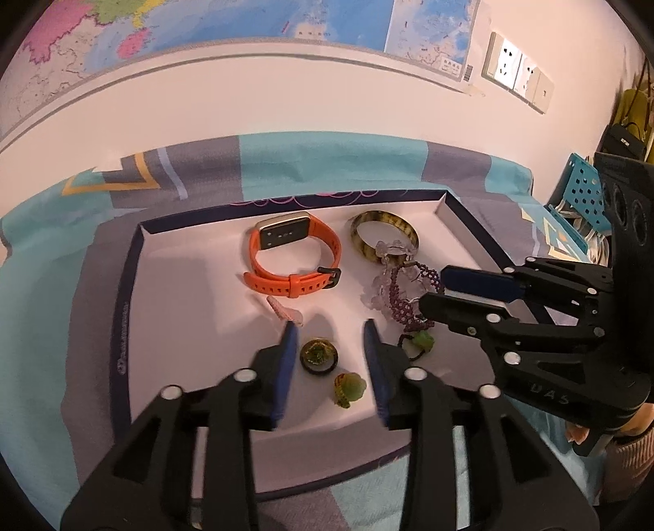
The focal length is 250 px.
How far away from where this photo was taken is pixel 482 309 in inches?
4.43

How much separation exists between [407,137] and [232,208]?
26.4cm

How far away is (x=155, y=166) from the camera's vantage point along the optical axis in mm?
209

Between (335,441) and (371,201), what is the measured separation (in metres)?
0.192

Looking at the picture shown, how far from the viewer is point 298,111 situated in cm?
24.5

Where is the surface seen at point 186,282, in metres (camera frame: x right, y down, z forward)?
(-0.102, 0.013, 0.159)

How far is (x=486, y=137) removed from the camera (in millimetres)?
345

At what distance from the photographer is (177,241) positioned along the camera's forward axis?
174 mm

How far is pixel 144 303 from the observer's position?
0.136 m

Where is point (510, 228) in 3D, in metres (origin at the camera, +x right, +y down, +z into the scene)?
(0.249, -0.048, 0.278)

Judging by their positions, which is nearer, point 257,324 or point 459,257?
point 257,324

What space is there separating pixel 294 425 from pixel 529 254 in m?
0.320

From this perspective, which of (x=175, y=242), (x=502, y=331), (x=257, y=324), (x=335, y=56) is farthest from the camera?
(x=335, y=56)

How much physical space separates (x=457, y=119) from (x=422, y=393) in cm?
39.6

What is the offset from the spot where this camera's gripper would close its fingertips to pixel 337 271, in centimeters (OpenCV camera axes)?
(0.6, -2.9, 3.4)

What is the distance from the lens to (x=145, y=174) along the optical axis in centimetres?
20.9

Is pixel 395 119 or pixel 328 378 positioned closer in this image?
pixel 328 378

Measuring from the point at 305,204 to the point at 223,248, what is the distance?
7.5 cm

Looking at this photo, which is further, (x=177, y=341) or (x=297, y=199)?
(x=297, y=199)

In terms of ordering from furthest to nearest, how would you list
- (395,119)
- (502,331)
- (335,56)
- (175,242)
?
(395,119) > (335,56) > (175,242) > (502,331)

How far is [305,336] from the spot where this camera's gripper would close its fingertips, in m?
0.024

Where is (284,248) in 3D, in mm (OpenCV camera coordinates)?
(-35, -12, 192)

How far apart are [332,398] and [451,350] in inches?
3.52

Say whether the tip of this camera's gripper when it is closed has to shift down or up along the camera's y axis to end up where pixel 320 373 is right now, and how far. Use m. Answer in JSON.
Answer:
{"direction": "down", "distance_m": 0.027}

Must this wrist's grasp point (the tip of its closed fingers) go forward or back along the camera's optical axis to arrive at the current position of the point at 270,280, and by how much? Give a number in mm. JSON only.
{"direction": "forward", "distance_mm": 23}

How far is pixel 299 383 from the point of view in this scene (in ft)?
0.421

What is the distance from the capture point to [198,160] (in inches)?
8.91
